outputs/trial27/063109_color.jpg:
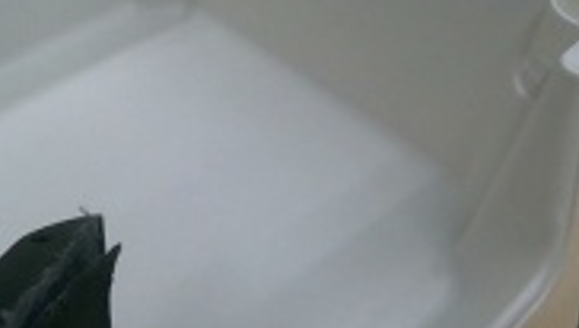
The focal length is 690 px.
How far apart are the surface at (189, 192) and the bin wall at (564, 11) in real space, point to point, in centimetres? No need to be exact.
12 centimetres
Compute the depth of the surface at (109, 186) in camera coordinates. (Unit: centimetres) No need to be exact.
23 centimetres
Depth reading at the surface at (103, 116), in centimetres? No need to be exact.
25 centimetres
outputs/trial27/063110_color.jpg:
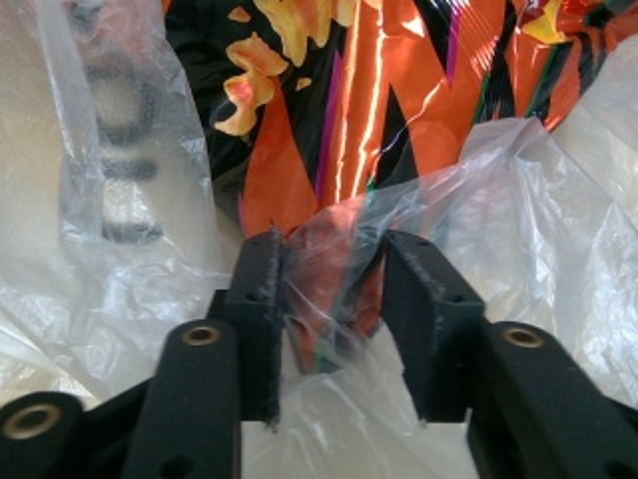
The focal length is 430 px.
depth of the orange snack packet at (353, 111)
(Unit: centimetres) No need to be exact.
12 centimetres
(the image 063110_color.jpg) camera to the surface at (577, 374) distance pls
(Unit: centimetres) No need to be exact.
6 centimetres
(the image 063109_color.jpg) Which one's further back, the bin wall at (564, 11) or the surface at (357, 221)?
The surface at (357, 221)
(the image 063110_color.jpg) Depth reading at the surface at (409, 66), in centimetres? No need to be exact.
12 centimetres
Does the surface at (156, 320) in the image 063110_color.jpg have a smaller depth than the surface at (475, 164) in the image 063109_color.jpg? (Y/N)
Y
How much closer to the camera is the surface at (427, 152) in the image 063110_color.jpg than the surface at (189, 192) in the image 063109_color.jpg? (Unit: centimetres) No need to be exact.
10 centimetres
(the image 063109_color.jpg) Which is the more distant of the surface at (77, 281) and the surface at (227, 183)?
The surface at (227, 183)
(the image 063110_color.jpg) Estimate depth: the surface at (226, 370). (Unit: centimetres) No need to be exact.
6 centimetres
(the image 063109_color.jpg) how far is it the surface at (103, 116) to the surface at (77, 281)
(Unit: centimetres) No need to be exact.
17 centimetres
